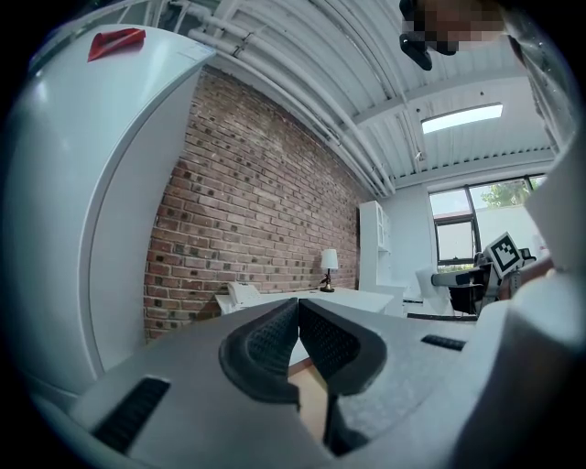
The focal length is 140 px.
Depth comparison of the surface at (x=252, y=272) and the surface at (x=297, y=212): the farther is the surface at (x=297, y=212).
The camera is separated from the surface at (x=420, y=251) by 2079 mm.
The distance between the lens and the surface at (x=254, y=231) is 890 mm.
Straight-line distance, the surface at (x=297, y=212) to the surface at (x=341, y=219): 757 mm.
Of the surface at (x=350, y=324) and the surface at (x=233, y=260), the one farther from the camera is the surface at (x=233, y=260).
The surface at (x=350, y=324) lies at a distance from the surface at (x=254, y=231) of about 883 mm.
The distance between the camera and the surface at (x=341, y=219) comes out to 1667 mm.
